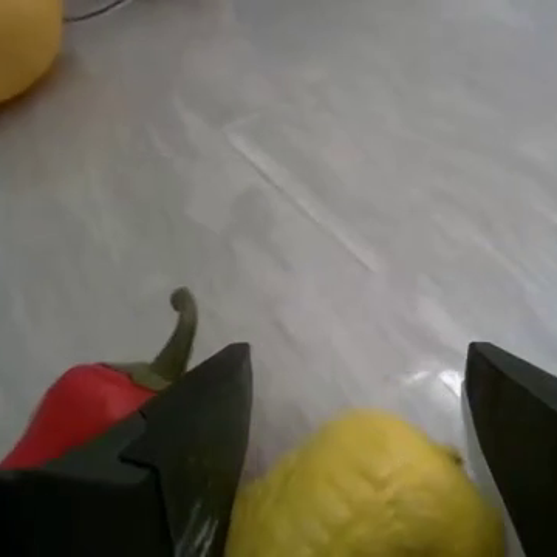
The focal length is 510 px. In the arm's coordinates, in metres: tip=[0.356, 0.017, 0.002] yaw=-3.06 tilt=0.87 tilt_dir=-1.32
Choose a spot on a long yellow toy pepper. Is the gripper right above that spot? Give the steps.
Long yellow toy pepper: at (361, 488)
Where the gripper would land: (364, 388)
Error right in the picture ≈ 0.000 m
Error up in the picture ≈ -0.026 m
Picture right, in the arm's axes = (cos(yaw), sin(yaw)) = (cos(-3.06), sin(-3.06)) = (-0.997, -0.082)
Picture up, in the arm's axes = (-sin(yaw), cos(yaw)) = (0.082, -0.997)
Move = error right × picture right + error up × picture up = 0.000 × (-0.997, -0.082) + (-0.026) × (0.082, -0.997) = (-0.002, 0.026) m
New position = tip + move = (0.356, 0.017) + (-0.002, 0.026) = (0.354, 0.043) m
Length of the move = √((-0.002)² + 0.026²) = 0.026 m
Lined up (within 0.02 m)? 0.026 ≥ 0.02, so no
